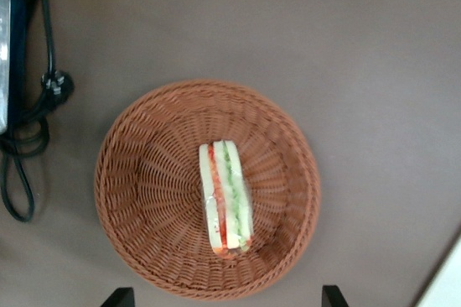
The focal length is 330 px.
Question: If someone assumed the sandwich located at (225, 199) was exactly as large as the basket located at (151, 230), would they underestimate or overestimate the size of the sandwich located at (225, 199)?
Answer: Overestimate

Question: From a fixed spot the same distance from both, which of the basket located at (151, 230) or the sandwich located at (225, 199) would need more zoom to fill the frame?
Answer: The sandwich

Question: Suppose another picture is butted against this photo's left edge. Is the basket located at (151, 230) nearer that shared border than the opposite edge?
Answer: Yes

